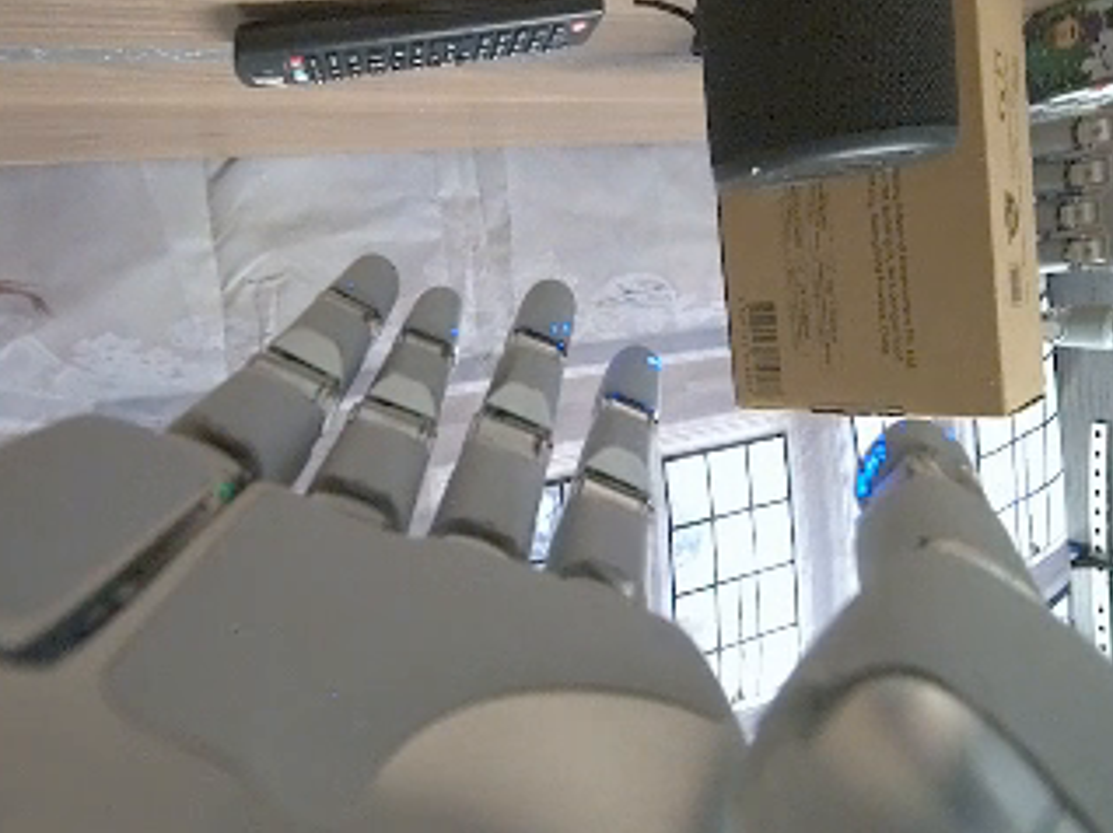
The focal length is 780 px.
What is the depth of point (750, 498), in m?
0.854
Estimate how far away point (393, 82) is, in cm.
48.2
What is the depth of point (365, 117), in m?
0.564
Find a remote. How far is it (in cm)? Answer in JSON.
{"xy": [348, 43], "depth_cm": 34.4}
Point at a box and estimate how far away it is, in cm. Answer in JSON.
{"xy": [876, 257], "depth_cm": 39.1}
